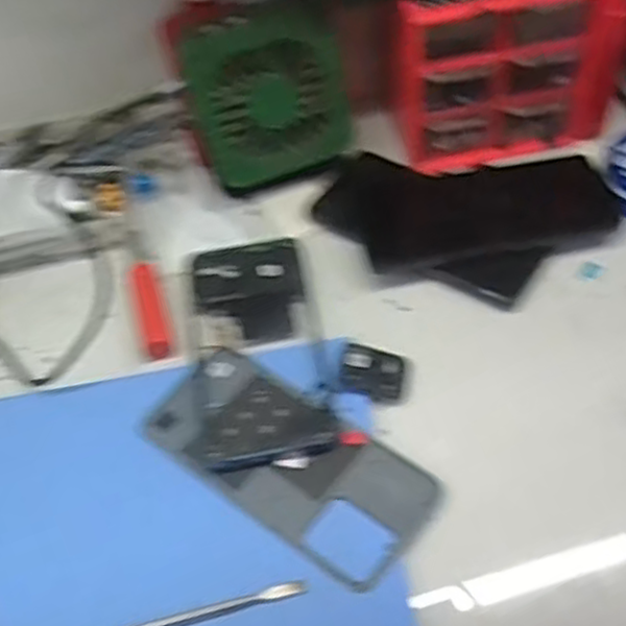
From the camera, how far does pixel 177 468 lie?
41.6 cm

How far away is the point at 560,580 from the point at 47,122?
580mm

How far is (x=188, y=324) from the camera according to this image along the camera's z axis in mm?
476

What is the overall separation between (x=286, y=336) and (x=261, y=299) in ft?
0.112

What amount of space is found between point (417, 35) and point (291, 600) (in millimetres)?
333

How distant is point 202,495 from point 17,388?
14.6 cm

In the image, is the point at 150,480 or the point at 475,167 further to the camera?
the point at 475,167

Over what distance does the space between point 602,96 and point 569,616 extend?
1.523 feet

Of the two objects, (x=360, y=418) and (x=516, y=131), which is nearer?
(x=360, y=418)

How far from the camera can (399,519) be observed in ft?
1.264

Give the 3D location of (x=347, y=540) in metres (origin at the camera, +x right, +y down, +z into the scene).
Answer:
(0.017, 0.114, 0.381)

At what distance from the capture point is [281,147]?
20.53 inches

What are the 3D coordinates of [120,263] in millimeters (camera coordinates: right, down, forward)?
(-125, -32, 519)

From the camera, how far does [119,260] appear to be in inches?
20.46

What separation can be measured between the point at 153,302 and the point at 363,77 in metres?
0.230

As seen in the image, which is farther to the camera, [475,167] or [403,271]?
[475,167]

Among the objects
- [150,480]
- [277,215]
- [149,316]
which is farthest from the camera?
[277,215]

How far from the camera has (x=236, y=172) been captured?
1.711 ft

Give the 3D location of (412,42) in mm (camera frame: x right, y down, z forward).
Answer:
(61, -165, 482)

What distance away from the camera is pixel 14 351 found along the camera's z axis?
491 millimetres

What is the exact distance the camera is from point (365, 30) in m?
0.553

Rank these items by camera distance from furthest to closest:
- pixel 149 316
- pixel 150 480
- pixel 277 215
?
pixel 277 215 > pixel 149 316 > pixel 150 480

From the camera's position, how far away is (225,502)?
0.398m
